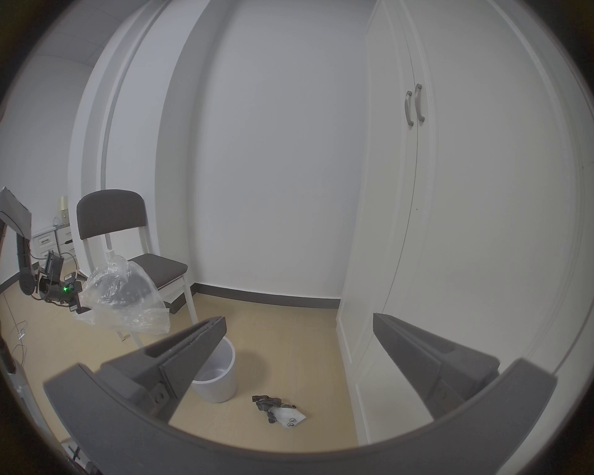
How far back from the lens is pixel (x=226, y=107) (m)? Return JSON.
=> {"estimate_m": 0.78}
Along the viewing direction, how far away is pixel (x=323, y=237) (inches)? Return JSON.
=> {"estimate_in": 39}
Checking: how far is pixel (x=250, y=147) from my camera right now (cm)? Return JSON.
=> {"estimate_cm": 85}
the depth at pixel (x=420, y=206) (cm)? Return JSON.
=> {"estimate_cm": 30}
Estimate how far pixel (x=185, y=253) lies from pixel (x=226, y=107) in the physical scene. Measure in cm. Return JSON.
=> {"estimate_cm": 100}
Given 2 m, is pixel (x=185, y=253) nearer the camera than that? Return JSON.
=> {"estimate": true}
